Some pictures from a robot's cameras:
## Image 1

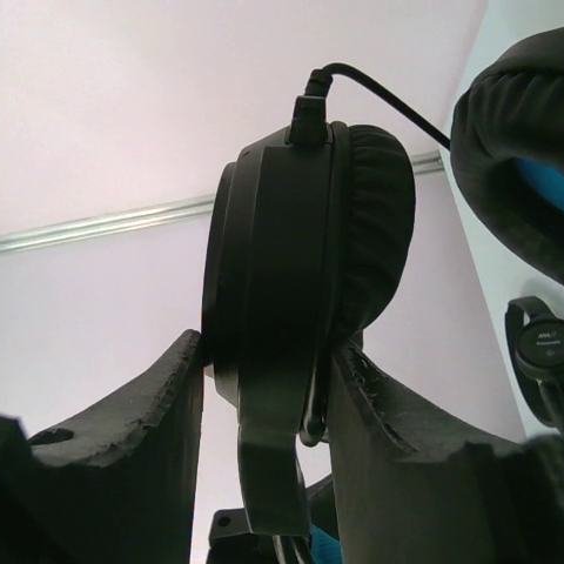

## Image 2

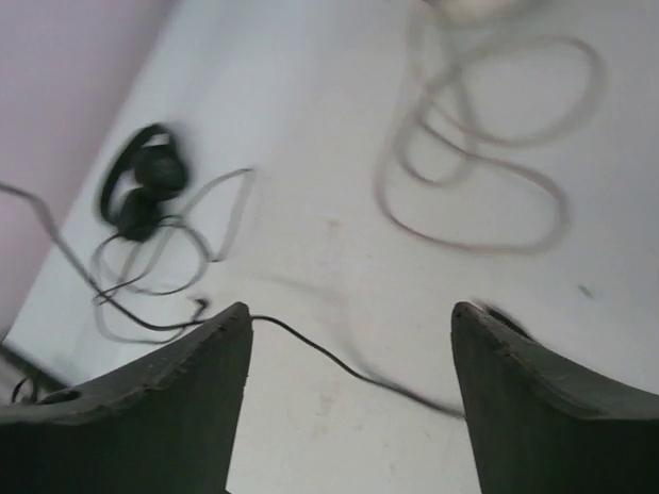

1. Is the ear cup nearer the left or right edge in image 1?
right
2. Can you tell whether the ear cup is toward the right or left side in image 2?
left
